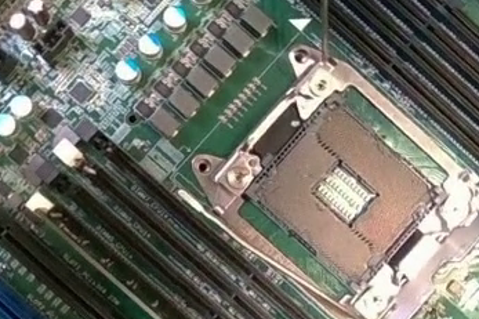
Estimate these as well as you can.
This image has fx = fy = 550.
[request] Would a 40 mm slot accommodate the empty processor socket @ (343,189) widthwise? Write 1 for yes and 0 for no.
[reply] 0
